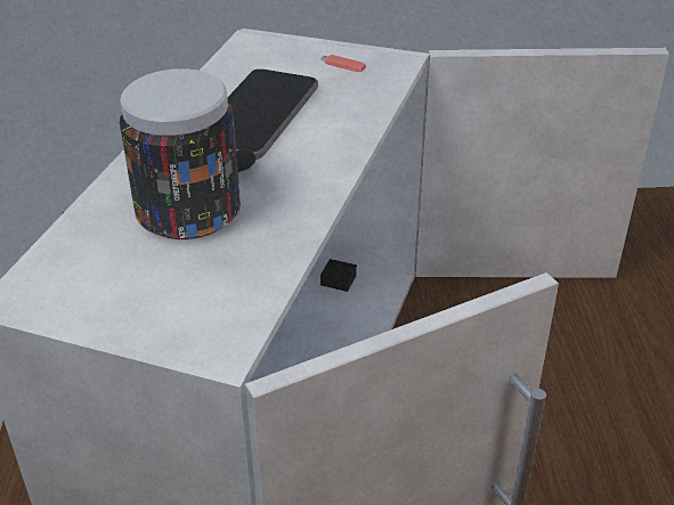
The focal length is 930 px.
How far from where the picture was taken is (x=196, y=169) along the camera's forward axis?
0.680m

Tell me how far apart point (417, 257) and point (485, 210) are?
0.331ft

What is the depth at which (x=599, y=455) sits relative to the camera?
0.937 meters

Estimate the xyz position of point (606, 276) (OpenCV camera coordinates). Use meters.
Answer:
(0.325, 0.029, 1.146)

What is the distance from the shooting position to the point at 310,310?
42.99 inches

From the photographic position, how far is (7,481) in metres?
0.907

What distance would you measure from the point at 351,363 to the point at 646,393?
50.0 cm

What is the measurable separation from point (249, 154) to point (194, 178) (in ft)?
0.375

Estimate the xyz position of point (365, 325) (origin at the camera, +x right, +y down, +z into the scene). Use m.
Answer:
(0.033, 0.084, 1.072)

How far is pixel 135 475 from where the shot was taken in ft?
2.312

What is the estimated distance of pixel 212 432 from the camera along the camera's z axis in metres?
0.638

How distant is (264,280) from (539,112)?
1.487ft

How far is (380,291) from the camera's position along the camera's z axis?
1119 millimetres

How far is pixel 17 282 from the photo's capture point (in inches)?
26.88

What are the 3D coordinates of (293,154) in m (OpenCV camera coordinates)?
(-0.038, -0.086, 0.818)

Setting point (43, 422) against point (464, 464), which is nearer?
point (43, 422)

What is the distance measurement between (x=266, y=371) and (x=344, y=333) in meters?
0.105

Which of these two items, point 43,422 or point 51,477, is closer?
point 43,422

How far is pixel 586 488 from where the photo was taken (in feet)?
2.970

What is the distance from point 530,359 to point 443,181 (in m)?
0.377
